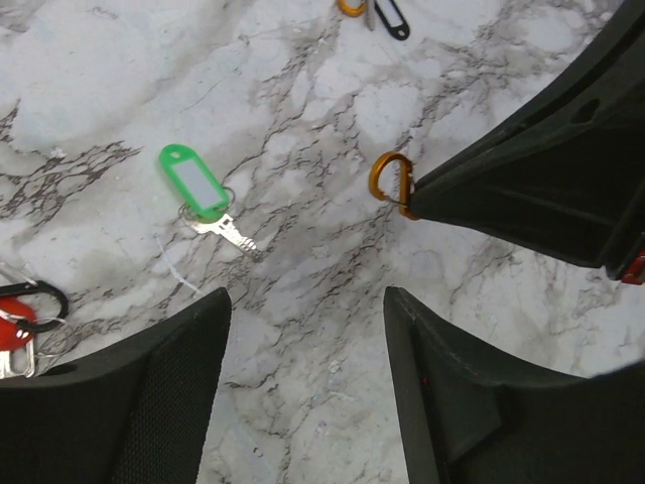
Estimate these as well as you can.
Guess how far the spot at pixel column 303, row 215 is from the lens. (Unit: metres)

Roughly 0.243 m

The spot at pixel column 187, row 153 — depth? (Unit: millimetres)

Roughly 220 mm

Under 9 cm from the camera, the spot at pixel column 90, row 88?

No

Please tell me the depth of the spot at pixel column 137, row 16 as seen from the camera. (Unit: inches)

Roughly 9.0 in

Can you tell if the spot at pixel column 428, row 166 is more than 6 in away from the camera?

Yes

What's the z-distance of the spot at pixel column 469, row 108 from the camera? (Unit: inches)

Roughly 12.8 in

